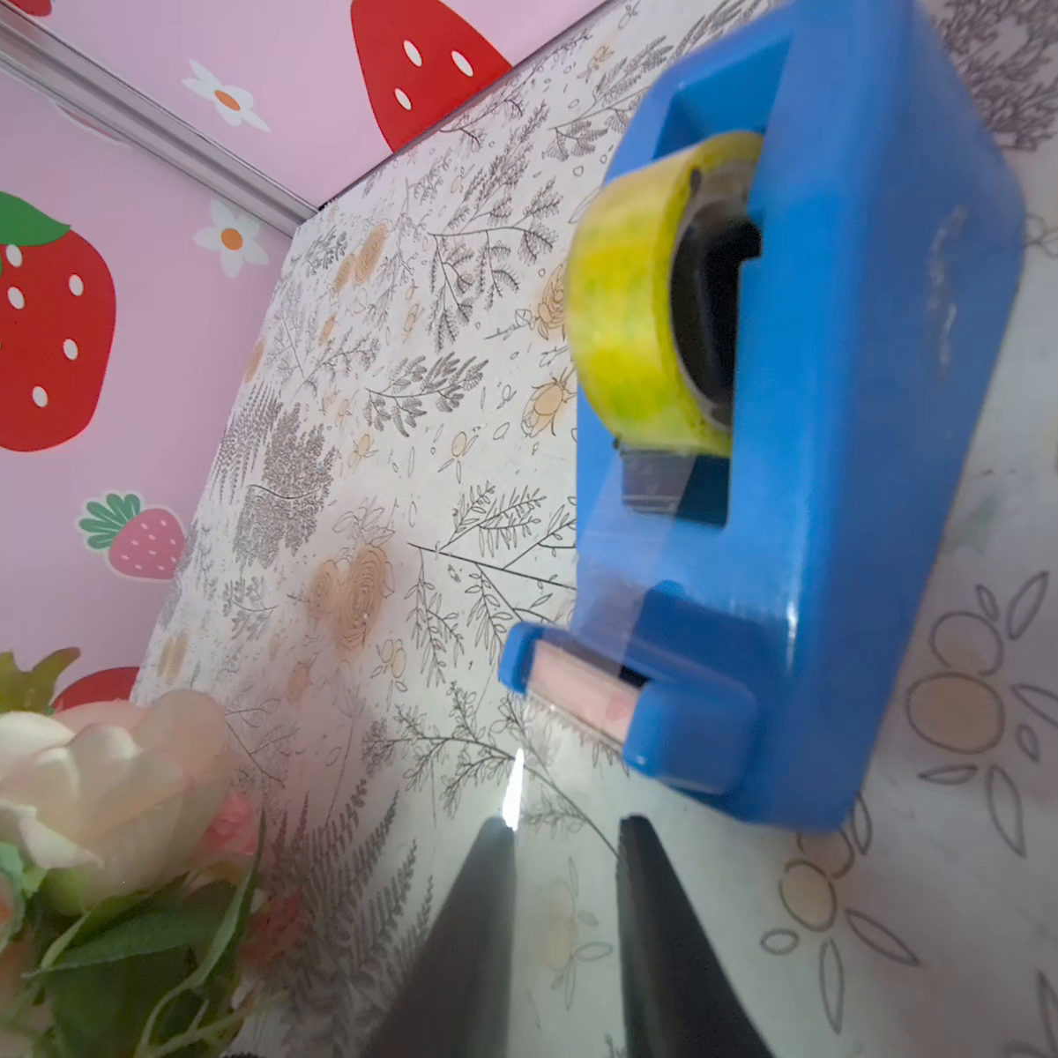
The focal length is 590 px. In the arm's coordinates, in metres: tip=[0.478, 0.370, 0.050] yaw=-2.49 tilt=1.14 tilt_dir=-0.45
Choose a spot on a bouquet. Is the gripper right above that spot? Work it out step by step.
Bouquet: at (57, 942)
Spot straight below the gripper: (686, 858)
Gap right in the image ≈ -0.150 m
Gap up in the image ≈ -0.020 m
Image right, in the arm's axes = (cos(yaw), sin(yaw)) = (cos(-2.49), sin(-2.49)) = (-0.795, -0.606)
Image up, in the arm's axes = (-sin(yaw), cos(yaw)) = (0.606, -0.795)
Move = gap right × image right + gap up × image up = -0.150 × (-0.795, -0.606) + (-0.020) × (0.606, -0.795) = (0.107, 0.107) m
Goal = tip + move = (0.478, 0.370) + (0.107, 0.107) = (0.585, 0.477) m
Length of the move = √(0.107² + 0.107²) = 0.151 m
Lined up (within 0.02 m)? 0.151 ≥ 0.02, so no
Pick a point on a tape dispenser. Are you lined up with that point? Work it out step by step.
Tape dispenser: at (798, 244)
Spot straight below the gripper: (686, 858)
Gap right in the image ≈ 0.059 m
Gap up in the image ≈ 0.067 m
Image right, in the arm's axes = (cos(yaw), sin(yaw)) = (cos(-2.49), sin(-2.49)) = (-0.795, -0.606)
Image up, in the arm's axes = (-sin(yaw), cos(yaw)) = (0.606, -0.795)
Move = gap right × image right + gap up × image up = 0.059 × (-0.795, -0.606) + 0.067 × (0.606, -0.795) = (-0.006, -0.089) m
Goal = tip + move = (0.478, 0.370) + (-0.006, -0.089) = (0.472, 0.281) m
Length of the move = √((-0.006)² + (-0.089)²) = 0.089 m
Lined up (within 0.02 m)? 0.089 ≥ 0.02, so no
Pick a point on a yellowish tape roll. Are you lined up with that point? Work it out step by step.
Yellowish tape roll: at (651, 406)
Spot straight below the gripper: (686, 858)
Gap right in the image ≈ 0.035 m, ignoring height (the point only appears left of the landing spot because of the viewpoint)
Gap up in the image ≈ 0.055 m
Image right, in the arm's axes = (cos(yaw), sin(yaw)) = (cos(-2.49), sin(-2.49)) = (-0.795, -0.606)
Image up, in the arm's axes = (-sin(yaw), cos(yaw)) = (0.606, -0.795)
Move = gap right × image right + gap up × image up = 0.035 × (-0.795, -0.606) + 0.055 × (0.606, -0.795) = (0.006, -0.065) m
Goal = tip + move = (0.478, 0.370) + (0.006, -0.065) = (0.484, 0.305) m
Length of the move = √(0.006² + (-0.065)²) = 0.065 m
Lined up (within 0.02 m)? 0.065 ≥ 0.02, so no
